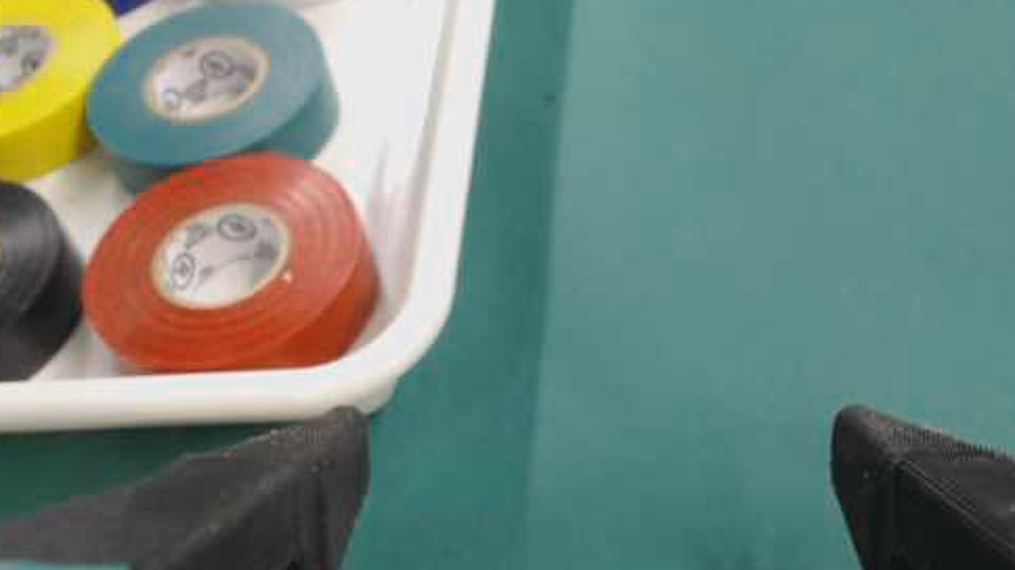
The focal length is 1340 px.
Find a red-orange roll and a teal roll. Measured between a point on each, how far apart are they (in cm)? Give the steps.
Red-orange roll: pixel (240, 267), depth ≈ 37.0 cm
Teal roll: pixel (225, 78), depth ≈ 40.6 cm
Offset across the image ≈ 6.2 cm
Depth offset = 40.6 − 37.0 = 3.6 cm
Total distance = √(offset across the image² + depth offset²) = √(6.2² + 3.6²) = 7.2 cm
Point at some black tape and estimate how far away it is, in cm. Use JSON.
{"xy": [19, 319], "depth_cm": 35.0}
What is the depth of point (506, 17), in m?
0.428
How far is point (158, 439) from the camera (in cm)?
34.5
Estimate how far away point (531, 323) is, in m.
0.348
